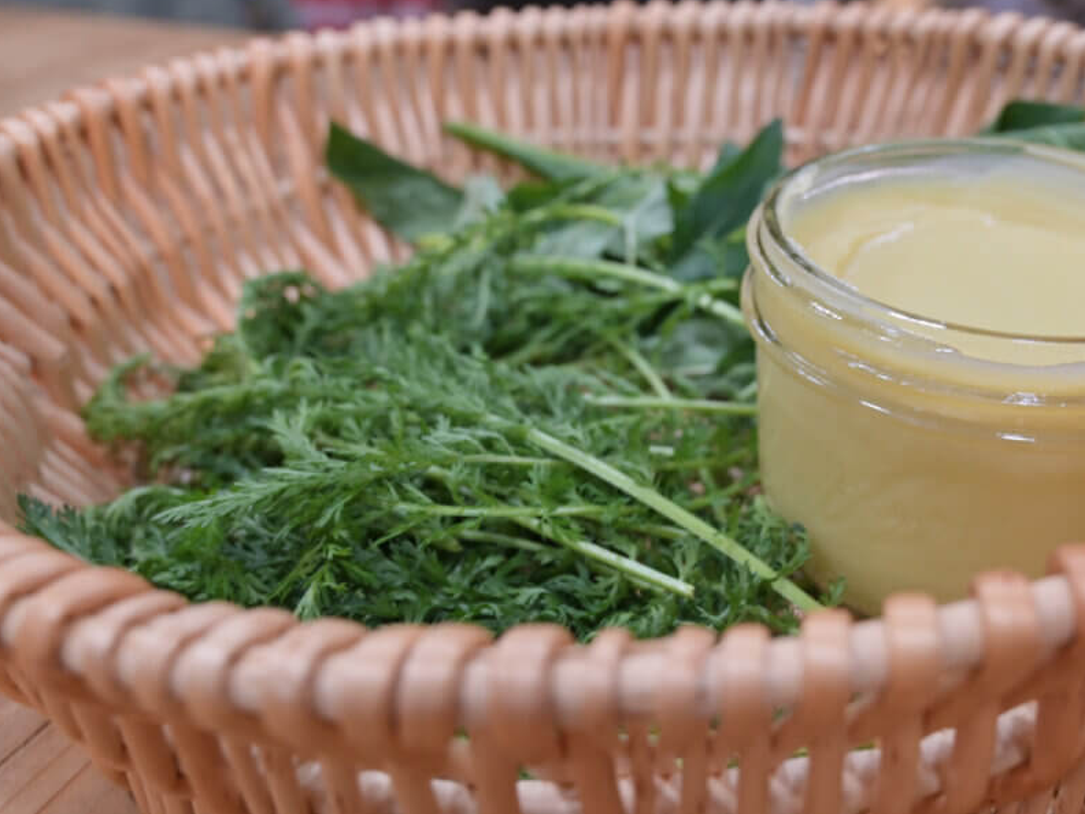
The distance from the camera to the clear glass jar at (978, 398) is 22.2 cm.
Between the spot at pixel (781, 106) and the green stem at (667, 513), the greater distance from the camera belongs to the spot at pixel (781, 106).
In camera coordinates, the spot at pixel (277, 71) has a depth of 35.2 cm.
